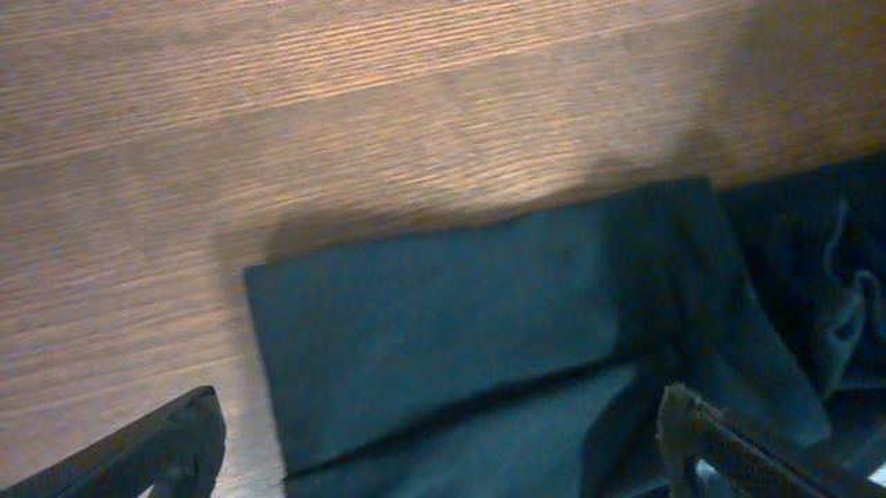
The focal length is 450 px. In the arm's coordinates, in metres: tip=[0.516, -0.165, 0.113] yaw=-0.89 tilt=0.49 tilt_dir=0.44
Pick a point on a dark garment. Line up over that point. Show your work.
Dark garment: pixel (478, 347)
Spot straight below the gripper: (413, 333)
Gap right in the picture ≈ 0.028 m
Gap up in the picture ≈ -0.007 m
Picture right, in the arm's axes = (cos(yaw), sin(yaw)) = (cos(-0.89), sin(-0.89)) = (0.629, -0.777)
Picture up, in the arm's axes = (-sin(yaw), cos(yaw)) = (0.777, 0.629)
Move = gap right · picture right + gap up · picture up = 0.028 · (0.629, -0.777) + (-0.007) · (0.777, 0.629) = (0.012, -0.026) m
Goal = tip + move = (0.516, -0.165) + (0.012, -0.026) = (0.528, -0.191) m
Distance to move = √(0.012² + (-0.026)²) = 0.029 m
Already lined up (within 0.02 m)? 0.029 ≥ 0.02, so no
